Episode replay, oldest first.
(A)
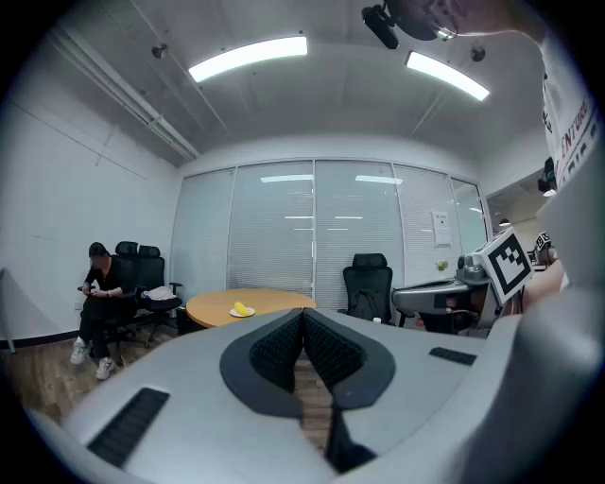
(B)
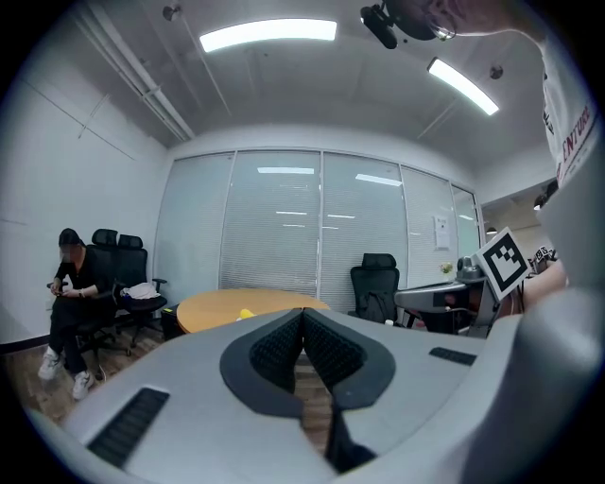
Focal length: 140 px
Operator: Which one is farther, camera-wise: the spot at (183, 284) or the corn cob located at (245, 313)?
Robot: The spot at (183, 284)
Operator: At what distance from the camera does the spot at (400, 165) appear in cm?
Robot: 162 centimeters
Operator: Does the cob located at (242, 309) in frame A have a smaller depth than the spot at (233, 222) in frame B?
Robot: Yes
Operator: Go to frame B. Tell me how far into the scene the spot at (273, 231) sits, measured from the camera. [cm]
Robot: 150 centimeters
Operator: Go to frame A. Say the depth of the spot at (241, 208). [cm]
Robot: 176 centimeters
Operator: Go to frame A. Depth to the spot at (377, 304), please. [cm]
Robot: 118 centimeters
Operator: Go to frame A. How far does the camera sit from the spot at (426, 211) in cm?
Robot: 154 centimeters
